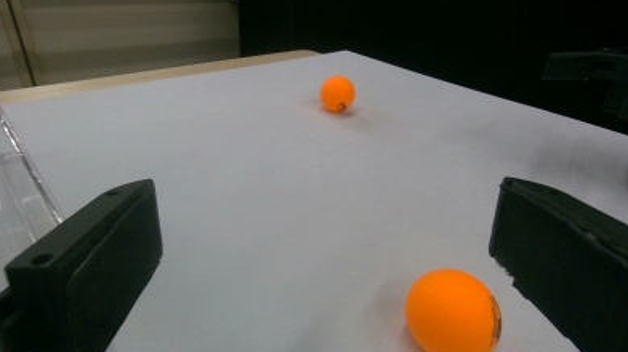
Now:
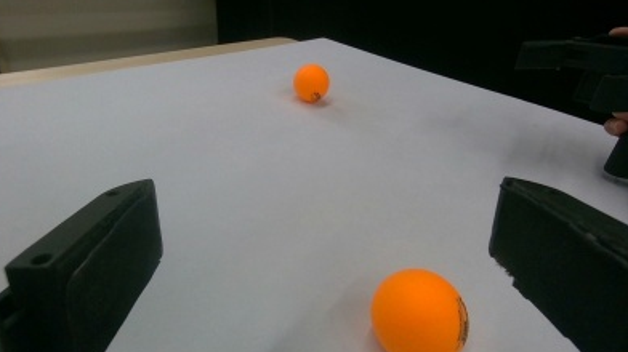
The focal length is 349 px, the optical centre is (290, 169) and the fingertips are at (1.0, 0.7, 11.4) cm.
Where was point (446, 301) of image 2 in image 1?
[479, 299]
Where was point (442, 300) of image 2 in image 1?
[476, 298]
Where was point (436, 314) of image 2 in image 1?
[470, 312]
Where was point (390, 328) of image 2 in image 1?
[424, 326]
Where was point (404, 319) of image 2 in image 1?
[439, 315]
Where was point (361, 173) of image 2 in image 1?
[388, 180]
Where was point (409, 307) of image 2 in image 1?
[444, 304]
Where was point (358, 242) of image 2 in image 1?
[387, 245]
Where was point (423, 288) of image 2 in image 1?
[457, 287]
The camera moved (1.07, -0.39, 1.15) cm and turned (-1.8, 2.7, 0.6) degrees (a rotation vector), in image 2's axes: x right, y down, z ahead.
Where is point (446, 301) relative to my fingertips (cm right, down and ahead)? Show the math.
Same point in image 1: (479, 299)
Lens distortion: small
Without the rotation = (479, 299) rotated by (1.8, -2.7, -0.6) degrees = (458, 282)
Parallax in y = 282 − 301 = -19 px
Pixels from centre = 282 − 169 = 113 px
Depth = (focal length × move down − pixels from centre × move ahead) / parallax = (349 × (-0.39) − 113 × 1.15) / (-19) = (-136.11 − 129.95) / (-19) = -266.06 / (-19) = 14.0 cm
Right of the camera = (x − centre x) × depth / focal length = (446 − 290) × 14.0 / 349 = 6.3 cm
Down from the camera = (y − centre y) × depth / focal length = (301 − 169) × 14.0 / 349 = 5.3 cm
From the fingertips = (right, down, depth) − fingertips = (6.3, 5.3, 14.0) − (1.0, 0.7, 11.4) = (5.3, 4.6, 2.6) cm
Is that point where the fingertips would close? no
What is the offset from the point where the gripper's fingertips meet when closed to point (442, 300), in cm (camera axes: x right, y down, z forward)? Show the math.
Same point in image 1: (476, 298)
Lens distortion: small
Without the rotation = (476, 298) rotated by (1.8, -2.7, -0.6) degrees = (455, 281)
Parallax in y = 281 − 300 = -19 px
Pixels from centre = 281 − 169 = 112 px
Depth = (focal length × move down − pixels from centre × move ahead) / parallax = (349 × (-0.39) − 112 × 1.15) / (-19) = (-136.11 − 128.8) / (-19) = -264.91 / (-19) = 13.9 cm
Right of the camera = (x − centre x) × depth / focal length = (442 − 290) × 13.9 / 349 = 6.1 cm
Down from the camera = (y − centre y) × depth / focal length = (300 − 169) × 13.9 / 349 = 5.2 cm
From the fingertips = (right, down, depth) − fingertips = (6.1, 5.2, 13.9) − (1.0, 0.7, 11.4) = (5.1, 4.5, 2.5) cm
Is that point where the fingertips would close? no
